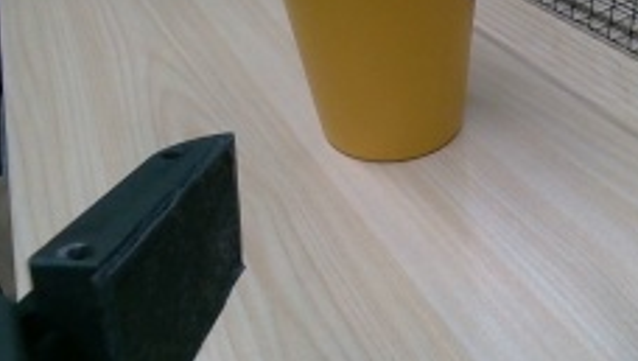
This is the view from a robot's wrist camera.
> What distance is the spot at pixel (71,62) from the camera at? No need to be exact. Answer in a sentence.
That's 0.33m.
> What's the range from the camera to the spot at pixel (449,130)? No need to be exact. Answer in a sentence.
Its depth is about 0.23m.
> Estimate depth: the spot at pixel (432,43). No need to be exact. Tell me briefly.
Approximately 0.20m.
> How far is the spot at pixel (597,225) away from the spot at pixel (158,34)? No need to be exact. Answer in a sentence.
My estimate is 0.26m.
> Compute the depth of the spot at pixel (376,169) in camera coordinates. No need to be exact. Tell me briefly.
0.23m or so.
